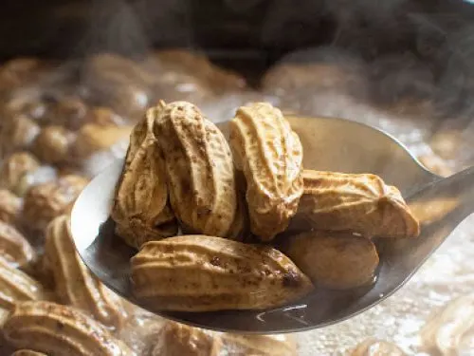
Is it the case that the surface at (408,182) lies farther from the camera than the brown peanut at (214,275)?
Yes.
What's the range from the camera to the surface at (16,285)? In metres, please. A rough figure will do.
0.28
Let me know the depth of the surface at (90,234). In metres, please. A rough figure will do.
0.26
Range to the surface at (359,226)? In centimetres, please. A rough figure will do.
24
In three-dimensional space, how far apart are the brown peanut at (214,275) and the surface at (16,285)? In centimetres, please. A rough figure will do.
7
